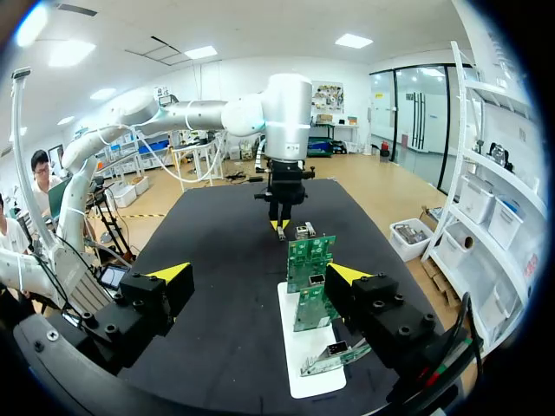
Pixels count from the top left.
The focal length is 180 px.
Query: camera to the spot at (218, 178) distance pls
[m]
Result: 2.934 m
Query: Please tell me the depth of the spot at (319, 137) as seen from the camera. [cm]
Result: 377.6 cm
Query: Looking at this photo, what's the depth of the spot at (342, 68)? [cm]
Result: 317.0 cm
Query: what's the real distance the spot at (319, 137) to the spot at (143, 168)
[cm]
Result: 436.0 cm
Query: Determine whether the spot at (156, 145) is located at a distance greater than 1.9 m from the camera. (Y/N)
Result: Y
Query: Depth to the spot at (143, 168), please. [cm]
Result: 388.4 cm
